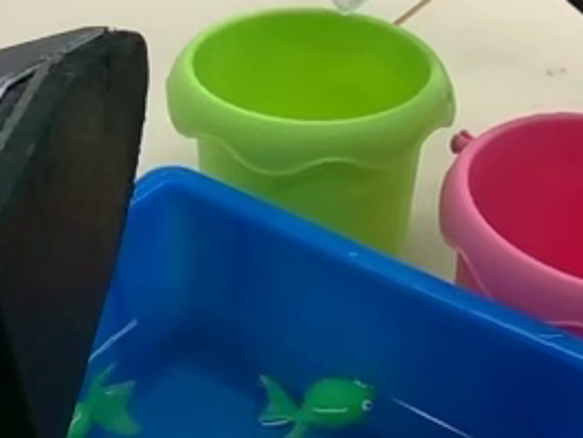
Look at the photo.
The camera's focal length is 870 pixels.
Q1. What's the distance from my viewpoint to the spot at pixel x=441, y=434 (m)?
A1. 0.294 m

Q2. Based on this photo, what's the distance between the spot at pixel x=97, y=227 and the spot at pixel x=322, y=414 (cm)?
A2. 23.5 cm

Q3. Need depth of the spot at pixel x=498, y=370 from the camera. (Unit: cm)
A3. 27.0 cm

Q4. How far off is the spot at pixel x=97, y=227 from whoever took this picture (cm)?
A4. 8.4 cm

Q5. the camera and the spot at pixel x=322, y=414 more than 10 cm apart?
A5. yes

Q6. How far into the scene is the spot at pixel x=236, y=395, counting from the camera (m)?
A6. 0.324 m

